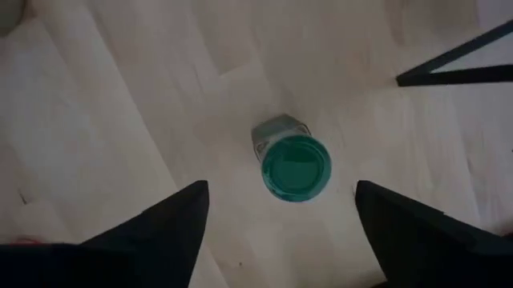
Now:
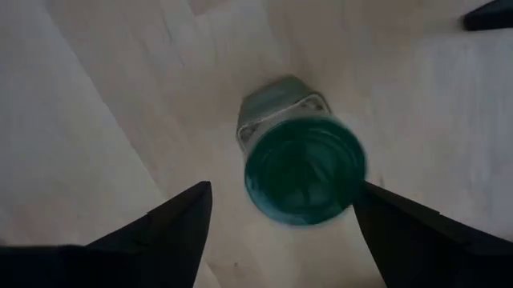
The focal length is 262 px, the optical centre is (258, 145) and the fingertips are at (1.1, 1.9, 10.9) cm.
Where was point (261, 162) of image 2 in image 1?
[271, 161]
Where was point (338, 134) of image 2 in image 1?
[318, 147]
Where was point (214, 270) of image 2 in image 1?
[222, 268]
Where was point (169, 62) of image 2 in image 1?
[198, 103]
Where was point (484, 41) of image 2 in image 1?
[413, 94]
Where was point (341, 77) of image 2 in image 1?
[318, 114]
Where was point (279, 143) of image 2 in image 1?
[282, 150]
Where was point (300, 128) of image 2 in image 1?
[295, 141]
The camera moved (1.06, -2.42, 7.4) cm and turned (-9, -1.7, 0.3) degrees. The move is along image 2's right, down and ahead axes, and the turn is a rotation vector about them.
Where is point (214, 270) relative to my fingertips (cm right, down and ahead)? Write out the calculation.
In image 1: (222, 268)
Lens distortion: small
With the camera's turn undone = (222, 268) rotated by (9, 1.7, -0.3) degrees = (232, 221)
Disparity in y = 221 - 270 = -49 px
Pixels from centre = 221 - 145 = 76 px
Depth = (focal length × move down - pixels from centre × move ahead) / disparity = (262 × (-2.42) - 76 × 7.4) / (-49) = (-634.04 - 562.4) / (-49) = -1196.44 / (-49) = 24.4 cm
Right of the camera = (x - centre x) × depth / focal length = (214 - 258) × 24.4 / 262 = -4.1 cm
Down from the camera = (y - centre y) × depth / focal length = (270 - 145) × 24.4 / 262 = 11.6 cm
Offset = (right, down, depth) - fingertips = (-4.1, 11.6, 24.4) - (1.1, 1.9, 10.9) = (-5.2, 9.7, 13.5) cm
Between the fingers? no
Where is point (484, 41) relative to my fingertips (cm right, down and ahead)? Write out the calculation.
In image 1: (413, 94)
Lens distortion: small
With the camera's turn undone = (413, 94) rotated by (9, 1.7, -0.3) degrees = (431, 47)
Disparity in x = 431 - 484 = -53 px
Pixels from centre = 431 - 258 = 173 px
Depth = (focal length × move right - pixels from centre × move ahead) / disparity = (262 × 1.06 - 173 × 7.4) / (-53) = (277.72 - 1280.2) / (-53) = -1002.48 / (-53) = 18.9 cm
Right of the camera ≈ 16.5 cm
Down from the camera ≈ -7.6 cm
Offset = (right, down, depth) - fingertips = (16.5, -7.6, 18.9) - (1.1, 1.9, 10.9) = (15.4, -9.5, 8.0) cm
Between the fingers? no
